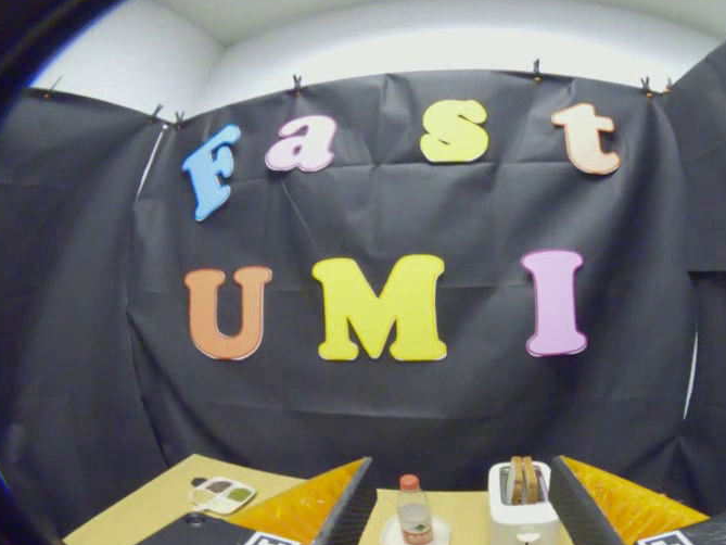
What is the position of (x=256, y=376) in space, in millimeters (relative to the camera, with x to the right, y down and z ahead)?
(-336, 333, 974)

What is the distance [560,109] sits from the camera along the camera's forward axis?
848 mm

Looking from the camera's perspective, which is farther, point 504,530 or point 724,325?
point 724,325

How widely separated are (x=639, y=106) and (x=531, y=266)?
759mm

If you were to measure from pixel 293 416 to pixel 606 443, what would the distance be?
0.90 m

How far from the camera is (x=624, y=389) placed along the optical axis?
680mm

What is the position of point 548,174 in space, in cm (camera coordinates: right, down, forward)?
(48.7, -33.1, 83.9)

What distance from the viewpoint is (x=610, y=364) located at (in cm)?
71.7

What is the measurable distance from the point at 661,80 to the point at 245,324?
166.3 cm

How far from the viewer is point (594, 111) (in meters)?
0.81

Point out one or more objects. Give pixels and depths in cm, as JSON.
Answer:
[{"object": "small tray", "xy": [220, 494], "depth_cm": 66.9}, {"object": "white toaster", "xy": [523, 526], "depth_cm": 34.8}, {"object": "white square coaster", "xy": [438, 544], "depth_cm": 46.9}]

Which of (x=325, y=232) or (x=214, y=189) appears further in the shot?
(x=214, y=189)

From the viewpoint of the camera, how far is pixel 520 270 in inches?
32.89

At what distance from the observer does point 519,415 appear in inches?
30.42

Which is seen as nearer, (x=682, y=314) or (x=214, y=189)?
(x=682, y=314)

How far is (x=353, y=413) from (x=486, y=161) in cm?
88.2

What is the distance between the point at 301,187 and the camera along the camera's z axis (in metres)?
1.01

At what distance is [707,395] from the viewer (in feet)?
1.61
